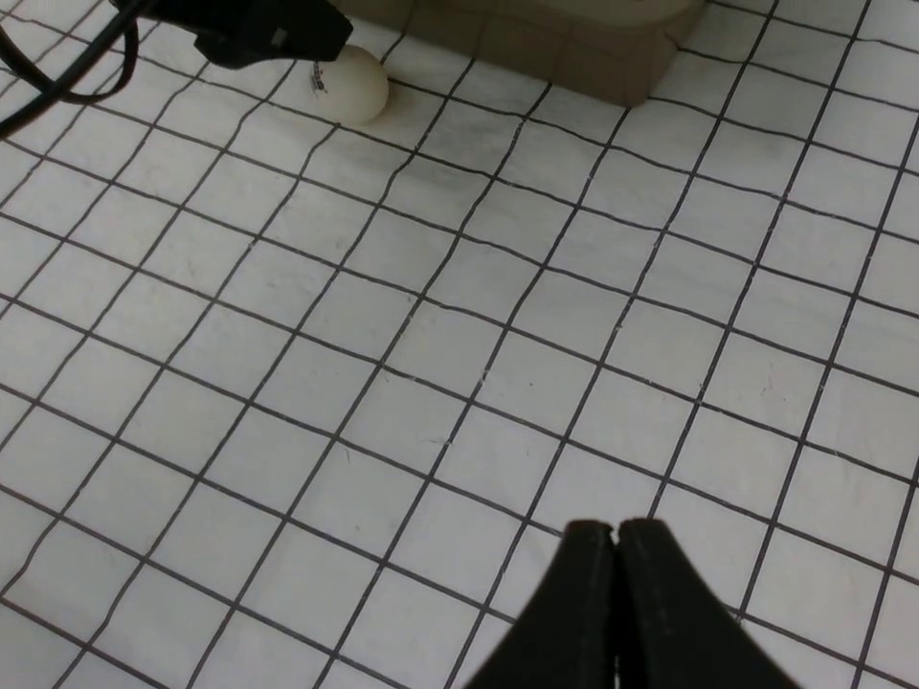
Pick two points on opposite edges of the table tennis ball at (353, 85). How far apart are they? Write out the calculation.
Actual span ≈ 4.1 cm
Opposite edges: (316, 106), (383, 70)
Apparent span = √((383 − 316)² + (106 − 70)²) = 76 px
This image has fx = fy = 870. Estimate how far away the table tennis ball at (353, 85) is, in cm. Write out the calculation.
Distance = focal length × actual span ÷ apparent span = 870 × 4.1 ÷ 76 = 46.9 cm
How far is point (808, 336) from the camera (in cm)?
40.3
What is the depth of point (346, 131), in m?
0.477
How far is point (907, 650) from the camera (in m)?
0.339
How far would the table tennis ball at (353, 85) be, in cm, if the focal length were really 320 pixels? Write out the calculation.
Distance = focal length × actual span ÷ apparent span = 320 × 4.1 ÷ 76 = 17.3 cm
